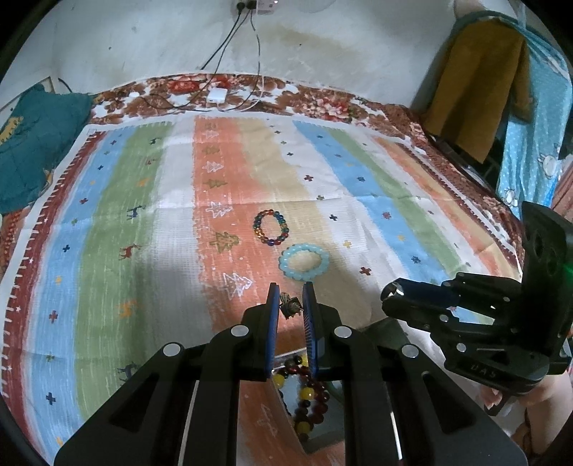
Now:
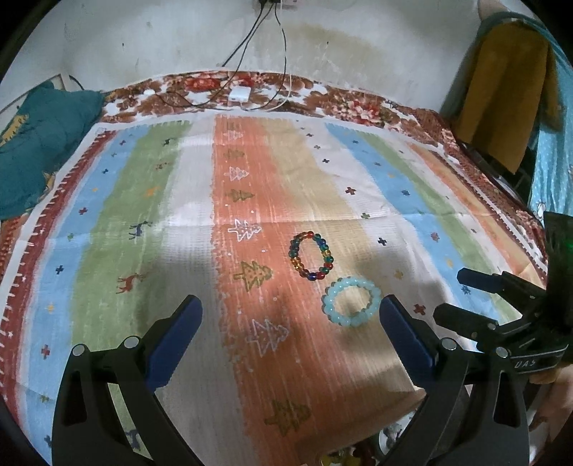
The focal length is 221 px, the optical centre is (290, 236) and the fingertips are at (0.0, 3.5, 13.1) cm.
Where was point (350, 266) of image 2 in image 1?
[304, 236]
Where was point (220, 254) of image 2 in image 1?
[199, 228]
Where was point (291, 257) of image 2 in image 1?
[255, 229]
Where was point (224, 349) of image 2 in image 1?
[202, 295]
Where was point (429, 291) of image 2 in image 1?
[376, 258]
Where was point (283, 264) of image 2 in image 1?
[248, 234]
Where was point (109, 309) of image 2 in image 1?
[112, 273]
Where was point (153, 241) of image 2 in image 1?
[147, 220]
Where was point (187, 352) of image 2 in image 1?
[174, 300]
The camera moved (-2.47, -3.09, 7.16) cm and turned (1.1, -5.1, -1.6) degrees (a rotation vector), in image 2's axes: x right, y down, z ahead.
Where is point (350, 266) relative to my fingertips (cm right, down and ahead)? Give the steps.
In image 1: (304, 236)
Lens distortion: too large to triangulate
Depth by eye ≈ 27.0 cm
Right of the camera ≈ 7.6 cm
Down from the camera ≈ 3.8 cm
From the fingertips = (right, down, depth) - fingertips = (7.6, 3.8, 27.0) - (0.0, 3.5, 13.1) = (7.6, 0.3, 13.9) cm
Between the fingers? no
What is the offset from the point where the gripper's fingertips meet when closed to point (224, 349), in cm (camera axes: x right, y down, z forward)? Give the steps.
In image 1: (202, 295)
Lens distortion: too large to triangulate
Depth by eye ≈ 17.5 cm
Right of the camera ≈ -6.0 cm
Down from the camera ≈ 10.2 cm
From the fingertips = (right, down, depth) - fingertips = (-6.0, 10.2, 17.5) - (0.0, 3.5, 13.1) = (-6.0, 6.7, 4.4) cm
Between the fingers? no
